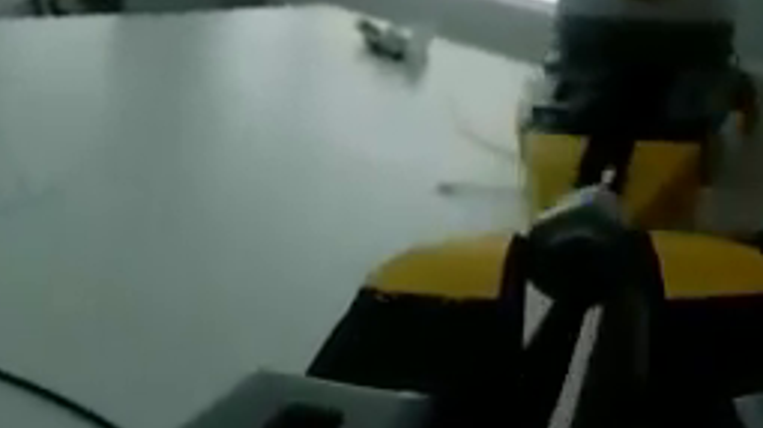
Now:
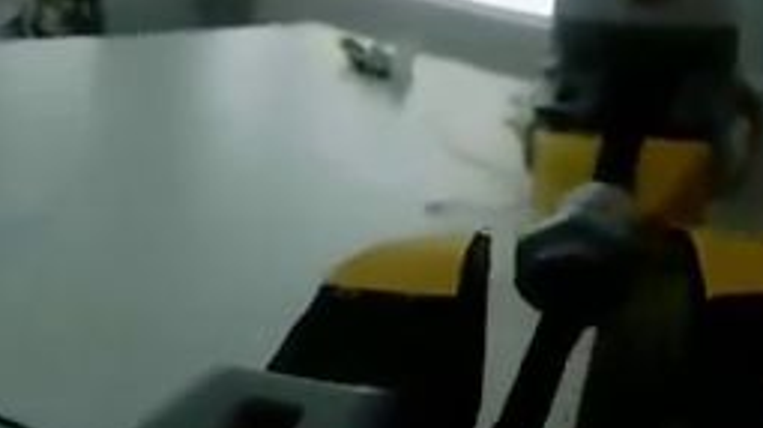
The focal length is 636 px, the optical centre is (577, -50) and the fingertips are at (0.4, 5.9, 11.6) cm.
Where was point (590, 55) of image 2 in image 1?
[589, 51]
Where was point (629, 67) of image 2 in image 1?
[626, 63]
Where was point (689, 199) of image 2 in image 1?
[677, 195]
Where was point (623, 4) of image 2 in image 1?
[622, 0]
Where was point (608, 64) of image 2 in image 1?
[606, 60]
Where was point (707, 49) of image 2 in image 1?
[704, 43]
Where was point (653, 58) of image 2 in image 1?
[651, 53]
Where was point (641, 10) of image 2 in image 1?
[639, 6]
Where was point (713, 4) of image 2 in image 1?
[709, 0]
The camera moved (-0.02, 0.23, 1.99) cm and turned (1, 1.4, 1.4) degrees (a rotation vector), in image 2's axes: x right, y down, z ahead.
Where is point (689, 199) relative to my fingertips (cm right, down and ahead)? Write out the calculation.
Match in image 1: (677, 195)
Lens distortion: too large to triangulate
Depth by eye: about 17.4 cm
Right of the camera: about 3.3 cm
Down from the camera: about 7.3 cm
Offset = (right, down, depth) - fingertips = (3.3, 7.3, 17.4) - (0.4, 5.9, 11.6) = (2.9, 1.4, 5.8) cm
Between the fingers? no
